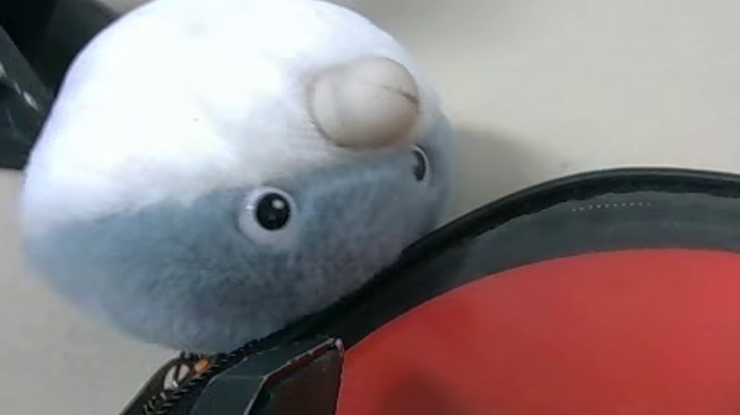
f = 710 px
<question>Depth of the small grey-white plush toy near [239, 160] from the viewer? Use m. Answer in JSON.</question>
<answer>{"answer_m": 0.114}</answer>
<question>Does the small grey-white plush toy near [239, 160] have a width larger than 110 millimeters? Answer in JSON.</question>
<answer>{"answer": false}</answer>
